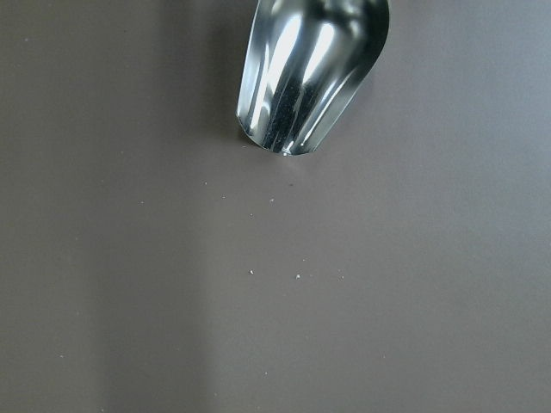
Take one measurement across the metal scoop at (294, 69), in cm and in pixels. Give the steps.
Physical size ≈ 9.0 cm
Edges: (244, 60), (360, 82)
Size in pixels = √((360 - 244)² + (82 - 60)²) = 118 px
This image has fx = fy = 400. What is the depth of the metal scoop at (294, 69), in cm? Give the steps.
Depth = focal length · physical size / size in pixels = 400 · 9.0 / 118 = 30.5 cm
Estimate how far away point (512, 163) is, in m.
0.342
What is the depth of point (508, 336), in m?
0.350
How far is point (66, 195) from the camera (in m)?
0.324
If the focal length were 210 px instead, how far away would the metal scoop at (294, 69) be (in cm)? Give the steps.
Depth = focal length · physical size / size in pixels = 210 · 9.0 / 118 = 16.0 cm
